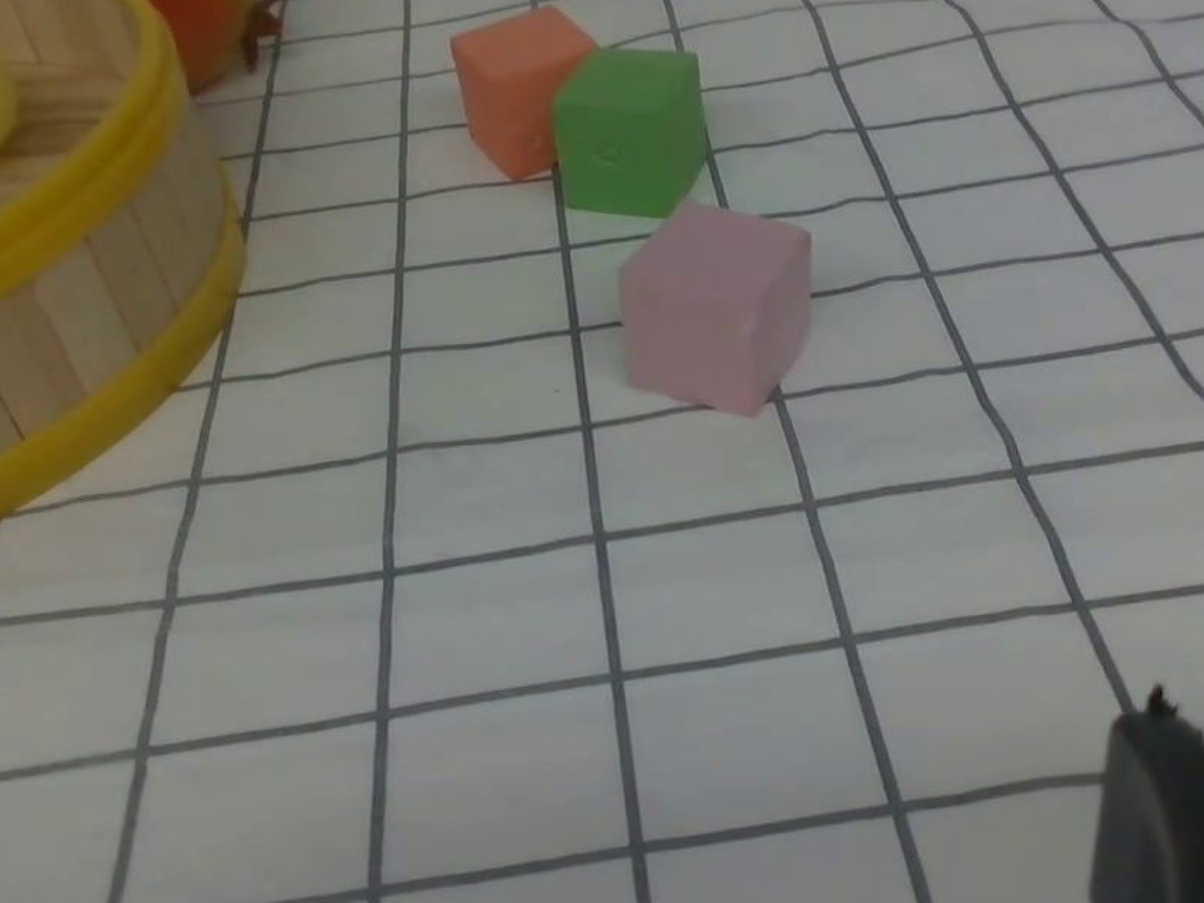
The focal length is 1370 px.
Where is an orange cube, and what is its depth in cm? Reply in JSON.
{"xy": [512, 85], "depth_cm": 40.1}
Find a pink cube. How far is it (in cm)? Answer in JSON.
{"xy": [714, 306], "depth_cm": 30.8}
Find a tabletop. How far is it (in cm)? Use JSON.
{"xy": [1018, 365], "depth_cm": 32.9}
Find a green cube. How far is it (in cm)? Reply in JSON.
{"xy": [629, 132], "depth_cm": 38.1}
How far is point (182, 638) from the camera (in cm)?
29.8
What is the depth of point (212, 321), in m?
0.368
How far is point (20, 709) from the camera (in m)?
0.289
